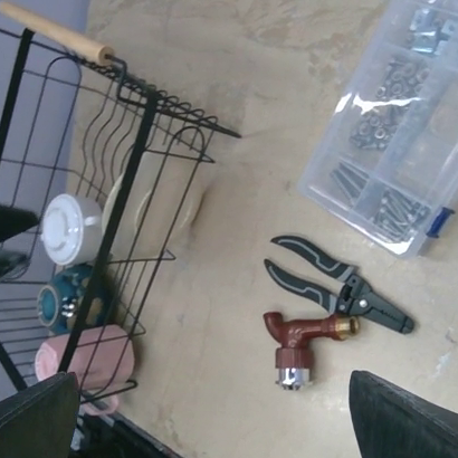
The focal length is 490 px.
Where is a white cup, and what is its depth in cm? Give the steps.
Pixel: (72, 227)
Edge pixels: (72, 194), (72, 264)
Size in pixels = 264 - 194 = 70 px
Actual size ≈ 10.4 cm
Depth = focal length * actual size / size in pixels = 490 * 10.4 / 70 = 72.8 cm
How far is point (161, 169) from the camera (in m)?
0.539
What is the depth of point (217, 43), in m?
0.618
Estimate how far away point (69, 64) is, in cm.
84.2
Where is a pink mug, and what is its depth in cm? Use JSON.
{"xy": [108, 372], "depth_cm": 65.8}
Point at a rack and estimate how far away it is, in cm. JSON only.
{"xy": [141, 137], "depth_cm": 47.5}
